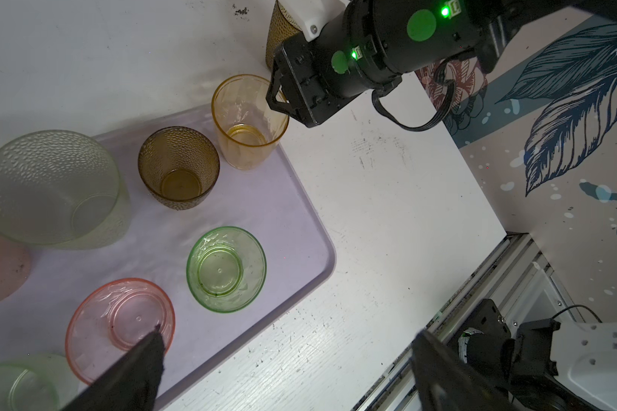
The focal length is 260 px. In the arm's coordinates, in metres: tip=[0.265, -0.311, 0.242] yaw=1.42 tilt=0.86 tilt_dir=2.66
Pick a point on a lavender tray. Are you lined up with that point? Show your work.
Lavender tray: at (279, 212)
Where the gripper would land if lowered vertically: (212, 309)
Offset right in the image: about 0.079 m
Offset up in the image: about 0.117 m
Image right, in the arm's axes = (cos(yaw), sin(yaw)) = (cos(1.42), sin(1.42)) = (0.150, 0.989)
Image up, in the arm's axes = (-sin(yaw), cos(yaw)) = (-0.989, 0.150)
Move = offset right * image right + offset up * image up = 0.079 * (0.150, 0.989) + 0.117 * (-0.989, 0.150) = (-0.104, 0.096) m
Target = tip + move = (0.265, -0.311) + (-0.104, 0.096) = (0.161, -0.215) m
Distance to move = sqrt((-0.104)^2 + 0.096^2) = 0.142 m
Lined up (within 0.02 m)? 0.142 >= 0.02, so no
